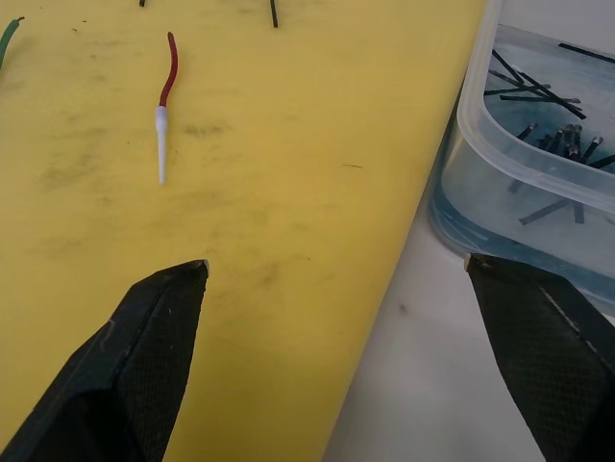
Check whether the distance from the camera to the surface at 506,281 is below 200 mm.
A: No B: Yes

B: Yes

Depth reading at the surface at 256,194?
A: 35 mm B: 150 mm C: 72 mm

B: 150 mm

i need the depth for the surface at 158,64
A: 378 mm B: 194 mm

B: 194 mm

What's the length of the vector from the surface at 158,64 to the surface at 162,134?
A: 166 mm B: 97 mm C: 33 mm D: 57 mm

D: 57 mm

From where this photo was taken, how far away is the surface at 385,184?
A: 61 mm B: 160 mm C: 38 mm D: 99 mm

B: 160 mm

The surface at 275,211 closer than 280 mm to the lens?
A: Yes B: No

A: Yes

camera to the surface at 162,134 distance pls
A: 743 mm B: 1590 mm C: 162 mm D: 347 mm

C: 162 mm

